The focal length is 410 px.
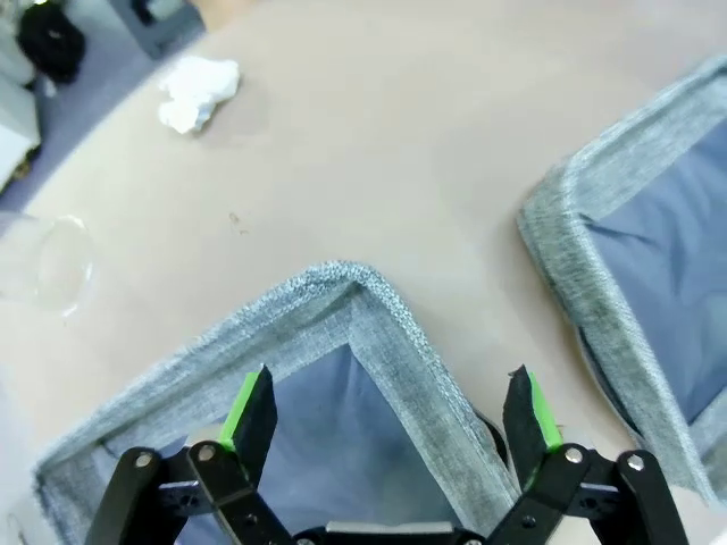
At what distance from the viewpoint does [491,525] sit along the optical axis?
0.704ft

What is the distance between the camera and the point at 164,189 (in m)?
0.288

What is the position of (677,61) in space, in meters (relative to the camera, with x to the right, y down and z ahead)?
(0.257, -0.180, 0.239)

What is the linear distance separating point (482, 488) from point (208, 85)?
0.348 meters

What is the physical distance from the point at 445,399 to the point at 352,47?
256 mm

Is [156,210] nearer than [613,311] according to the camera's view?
No

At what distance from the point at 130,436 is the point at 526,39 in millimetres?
418

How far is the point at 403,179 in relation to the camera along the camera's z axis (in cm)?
26.0

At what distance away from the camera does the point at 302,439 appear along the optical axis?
245 mm

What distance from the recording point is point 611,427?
0.729ft

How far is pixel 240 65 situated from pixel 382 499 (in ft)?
1.099

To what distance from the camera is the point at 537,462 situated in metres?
0.095

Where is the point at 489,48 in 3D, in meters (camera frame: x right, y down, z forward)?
(0.088, -0.169, 0.262)

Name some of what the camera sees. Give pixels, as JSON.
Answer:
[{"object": "clear plastic cup", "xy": [46, 267]}]

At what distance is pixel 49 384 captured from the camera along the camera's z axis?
0.944 ft

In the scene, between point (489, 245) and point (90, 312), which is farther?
point (90, 312)

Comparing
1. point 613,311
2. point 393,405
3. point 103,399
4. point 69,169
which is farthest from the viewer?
point 69,169

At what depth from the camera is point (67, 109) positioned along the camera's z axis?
1358 millimetres
